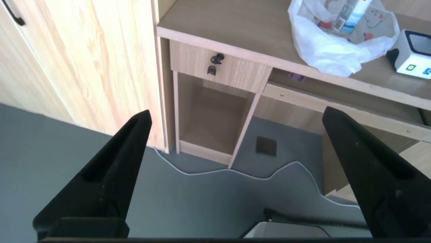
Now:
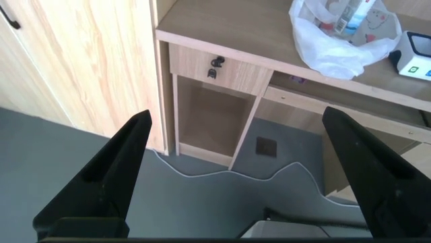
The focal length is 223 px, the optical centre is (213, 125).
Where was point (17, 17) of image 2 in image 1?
[21, 14]
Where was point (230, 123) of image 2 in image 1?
[230, 122]
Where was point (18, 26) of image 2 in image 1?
[23, 23]
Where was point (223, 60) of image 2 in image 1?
[222, 57]
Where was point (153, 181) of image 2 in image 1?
[153, 179]
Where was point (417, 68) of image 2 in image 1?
[414, 66]
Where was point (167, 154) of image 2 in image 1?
[167, 152]
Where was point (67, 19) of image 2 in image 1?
[70, 16]
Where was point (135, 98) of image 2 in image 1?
[136, 95]
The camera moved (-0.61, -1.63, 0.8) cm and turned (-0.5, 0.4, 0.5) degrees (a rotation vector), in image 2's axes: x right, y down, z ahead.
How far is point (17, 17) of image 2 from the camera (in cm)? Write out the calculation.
In image 1: (21, 14)
Lens distortion: small
Without the rotation = (21, 14) rotated by (0.5, -0.4, -0.5) degrees = (16, 13)
Disparity in y = 13 - 17 = -4 px, too small to triangulate
Depth by eye ≈ 63.8 cm
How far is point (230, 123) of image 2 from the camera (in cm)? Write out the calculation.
In image 1: (230, 122)
Lens distortion: small
Without the rotation = (230, 122) rotated by (0.5, -0.4, -0.5) degrees = (228, 120)
Disparity in y = 120 - 123 = -3 px, too small to triangulate
Depth by eye ≈ 114.0 cm
